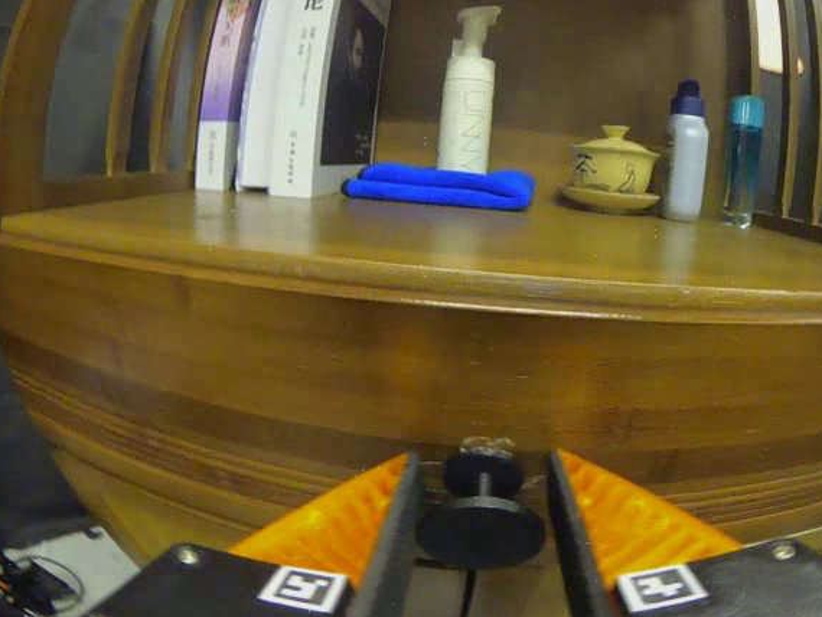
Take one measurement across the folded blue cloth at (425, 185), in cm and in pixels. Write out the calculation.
True span: about 14.0 cm
Endpoints: (347, 180), (532, 192)
Apparent span = sqrt((532 - 347)^2 + (192 - 180)^2) = 185 px
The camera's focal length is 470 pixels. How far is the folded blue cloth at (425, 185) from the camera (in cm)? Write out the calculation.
Depth = focal length * true span / apparent span = 470 * 14.0 / 185 = 35.6 cm
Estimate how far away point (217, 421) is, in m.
0.153
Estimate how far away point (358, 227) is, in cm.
21.9
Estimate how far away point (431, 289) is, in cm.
14.9
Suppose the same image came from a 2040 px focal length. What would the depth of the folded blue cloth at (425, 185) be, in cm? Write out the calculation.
Depth = focal length * true span / apparent span = 2040 * 14.0 / 185 = 154.4 cm
